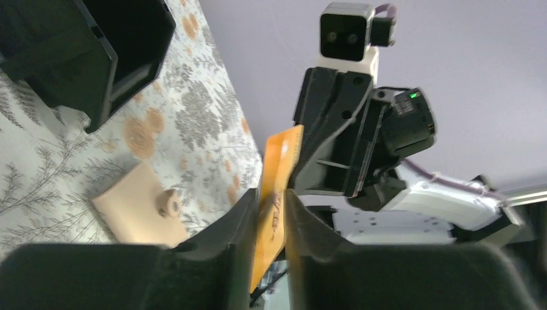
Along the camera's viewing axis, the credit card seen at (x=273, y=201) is 14 cm out.
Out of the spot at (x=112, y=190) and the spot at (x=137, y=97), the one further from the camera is the spot at (x=137, y=97).
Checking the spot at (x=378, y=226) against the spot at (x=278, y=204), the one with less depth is the spot at (x=278, y=204).
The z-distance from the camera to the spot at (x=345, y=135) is 23 cm.
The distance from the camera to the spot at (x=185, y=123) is 40 cm.
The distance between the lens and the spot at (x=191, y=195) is 36 cm.
